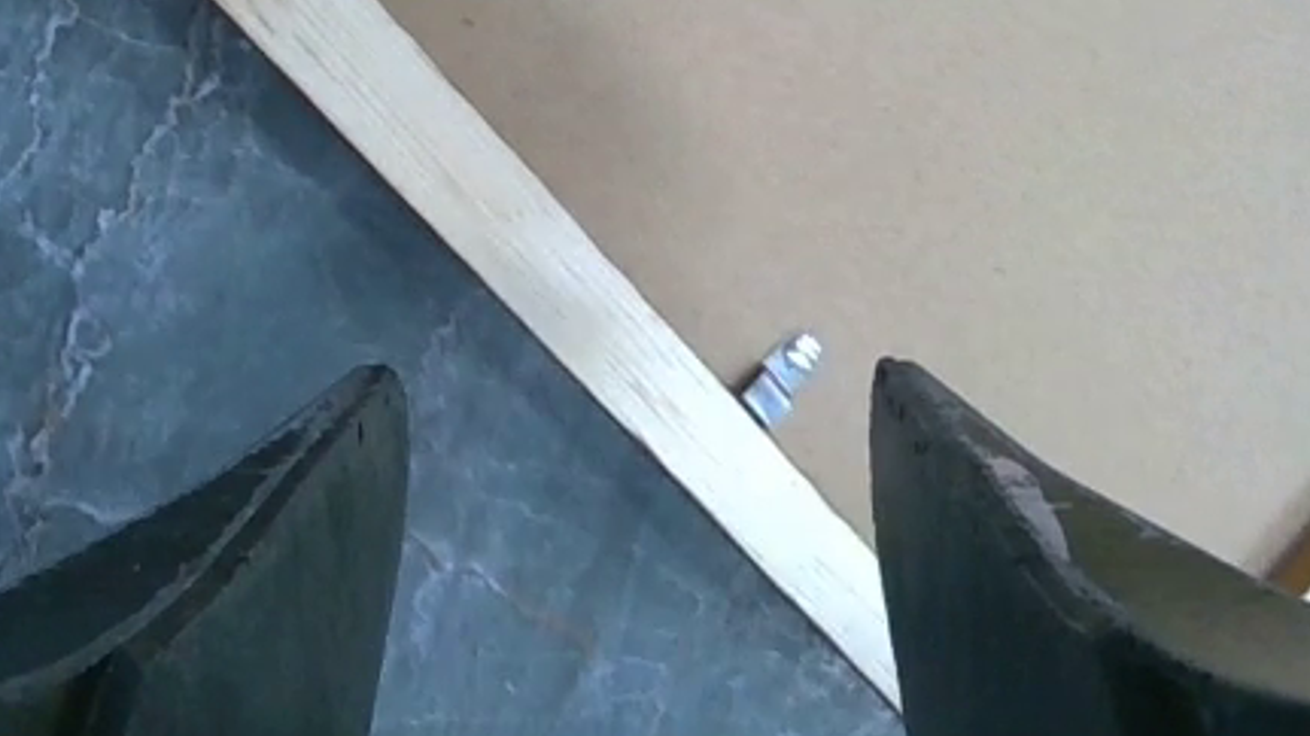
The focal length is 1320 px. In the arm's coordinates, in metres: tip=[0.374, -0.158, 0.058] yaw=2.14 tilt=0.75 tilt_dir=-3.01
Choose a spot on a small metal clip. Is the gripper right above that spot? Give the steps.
Small metal clip: at (785, 366)
Going straight down, the gripper lands at: (543, 312)
Offset right in the picture: about 0.044 m
Offset up in the picture: about -0.017 m
Picture right, in the arm's axes = (cos(yaw), sin(yaw)) = (cos(2.14), sin(2.14)) = (-0.539, 0.842)
Picture up, in the arm's axes = (-sin(yaw), cos(yaw)) = (-0.842, -0.539)
Move = offset right * picture right + offset up * picture up = 0.044 * (-0.539, 0.842) + (-0.017) * (-0.842, -0.539) = (-0.009, 0.046) m
New position = tip + move = (0.374, -0.158) + (-0.009, 0.046) = (0.365, -0.112) m
Distance to move = sqrt((-0.009)^2 + 0.046^2) = 0.047 m
Lined up (within 0.02 m)? 0.047 >= 0.02, so no
